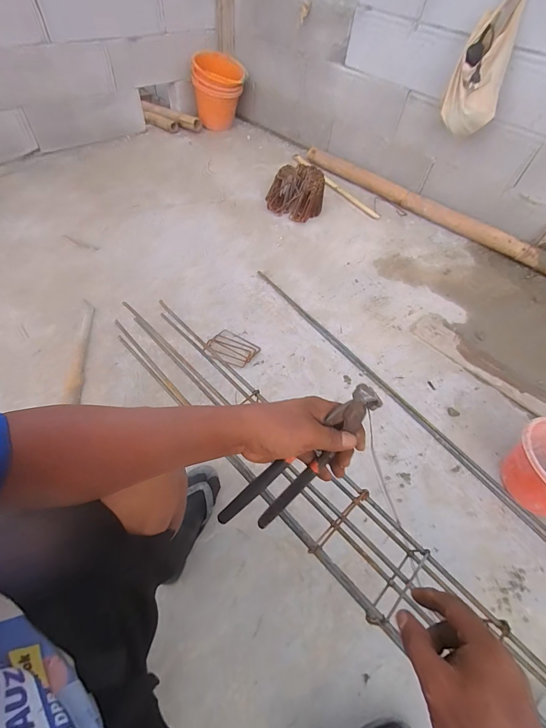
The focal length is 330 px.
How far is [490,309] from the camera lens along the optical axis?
1375 mm

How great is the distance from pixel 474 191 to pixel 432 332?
0.91 meters

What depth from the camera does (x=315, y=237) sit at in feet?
5.16

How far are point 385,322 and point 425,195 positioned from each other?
993 millimetres

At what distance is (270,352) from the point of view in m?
1.13

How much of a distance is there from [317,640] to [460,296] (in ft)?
4.38

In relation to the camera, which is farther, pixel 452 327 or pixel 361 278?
pixel 361 278

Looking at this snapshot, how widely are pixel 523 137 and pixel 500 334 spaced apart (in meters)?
0.86

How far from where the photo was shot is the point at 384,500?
34.20 inches

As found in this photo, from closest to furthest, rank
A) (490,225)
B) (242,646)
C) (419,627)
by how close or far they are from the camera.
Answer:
1. (419,627)
2. (242,646)
3. (490,225)

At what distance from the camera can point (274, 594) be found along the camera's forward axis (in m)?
0.74

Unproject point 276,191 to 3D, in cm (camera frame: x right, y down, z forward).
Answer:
(2.0, -87.6, 166.7)

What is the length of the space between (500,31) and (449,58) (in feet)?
0.97

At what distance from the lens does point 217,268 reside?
1413mm

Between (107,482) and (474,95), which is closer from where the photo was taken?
(107,482)

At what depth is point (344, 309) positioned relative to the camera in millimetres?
1287

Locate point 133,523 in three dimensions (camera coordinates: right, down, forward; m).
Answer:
(-0.162, 0.185, 0.380)

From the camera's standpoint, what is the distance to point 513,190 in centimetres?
151.6

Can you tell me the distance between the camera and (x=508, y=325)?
1318 millimetres

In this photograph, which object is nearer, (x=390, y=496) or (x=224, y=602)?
(x=224, y=602)

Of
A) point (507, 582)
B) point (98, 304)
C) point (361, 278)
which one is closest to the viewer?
point (507, 582)

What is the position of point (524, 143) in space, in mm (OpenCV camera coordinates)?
(1073, -939, 1399)

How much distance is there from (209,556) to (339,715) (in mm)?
380
